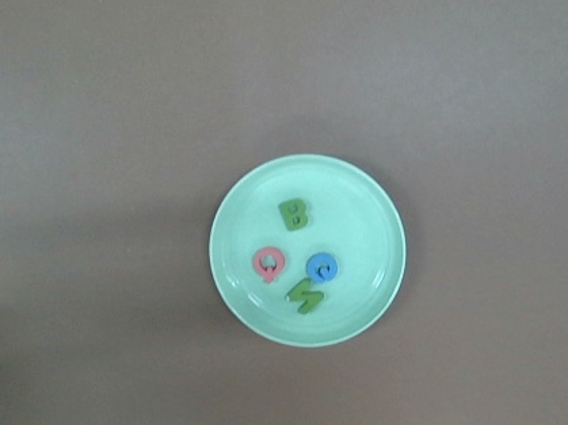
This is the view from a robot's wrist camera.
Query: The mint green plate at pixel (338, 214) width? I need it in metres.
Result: Measured across, the mint green plate at pixel (338, 214) comes to 0.198m.
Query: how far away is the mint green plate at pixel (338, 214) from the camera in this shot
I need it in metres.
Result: From the lens, the mint green plate at pixel (338, 214) is about 0.544m away.
